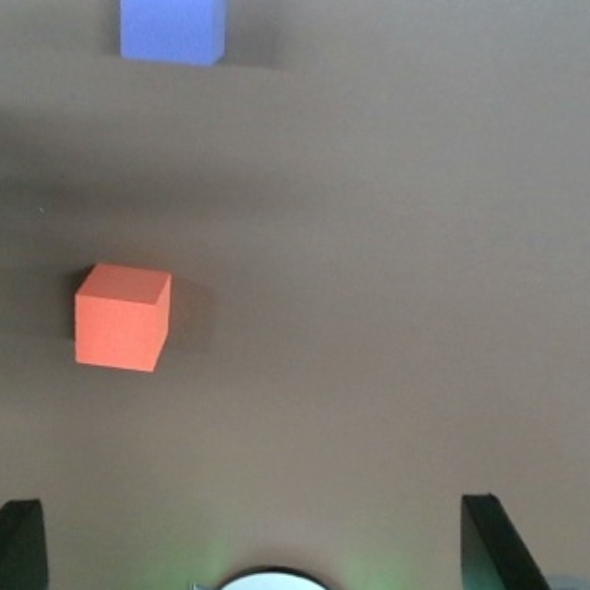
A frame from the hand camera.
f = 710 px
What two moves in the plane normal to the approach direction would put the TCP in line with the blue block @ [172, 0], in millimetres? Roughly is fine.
68 mm left, then 185 mm up
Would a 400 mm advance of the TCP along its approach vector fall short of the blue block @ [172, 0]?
nope
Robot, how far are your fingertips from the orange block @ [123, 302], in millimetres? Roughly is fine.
around 394 mm
